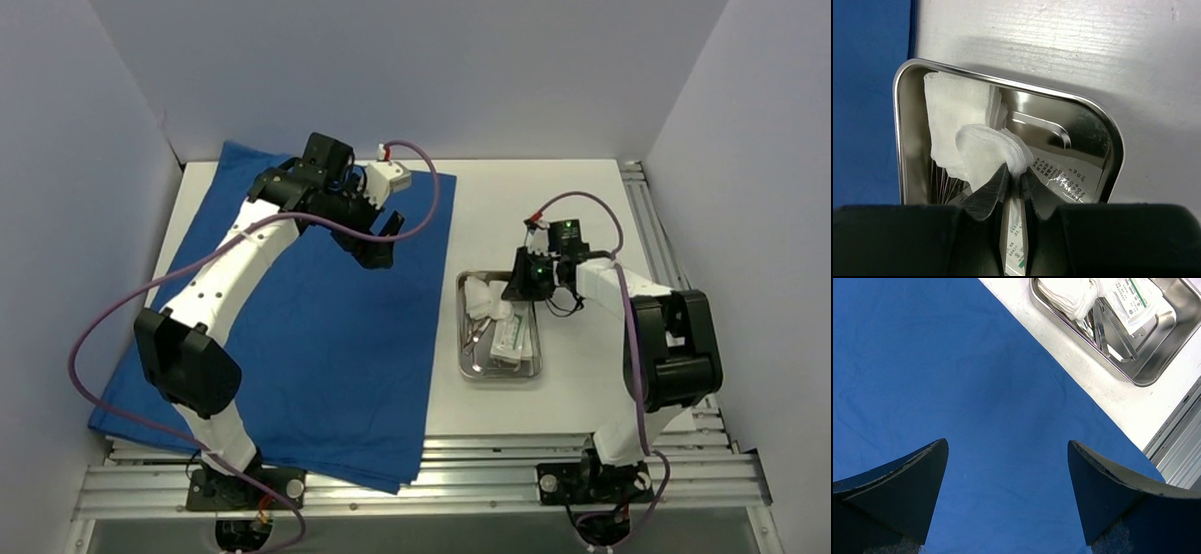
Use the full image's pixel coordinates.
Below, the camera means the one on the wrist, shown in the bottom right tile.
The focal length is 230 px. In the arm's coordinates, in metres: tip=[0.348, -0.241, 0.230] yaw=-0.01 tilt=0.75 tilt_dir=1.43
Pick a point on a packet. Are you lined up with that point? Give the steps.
Packet: at (1132, 298)
Where the gripper would land if lowered vertically: (998, 410)
Offset right in the picture ≈ 0.203 m
Offset up in the picture ≈ 0.172 m
Picture right, in the arm's axes = (cos(yaw), sin(yaw)) = (cos(-0.01), sin(-0.01)) = (1.000, -0.010)
Picture up, in the arm's axes = (-sin(yaw), cos(yaw)) = (0.010, 1.000)
Move = offset right × picture right + offset up × picture up = 0.203 × (1.000, -0.010) + 0.172 × (0.010, 1.000) = (0.205, 0.170) m
Target = tip + move = (0.348, -0.241) + (0.205, 0.170) = (0.553, -0.071) m
Distance to move = √(0.205² + 0.170²) = 0.266 m
Lined up (within 0.02 m)? 0.266 ≥ 0.02, so no
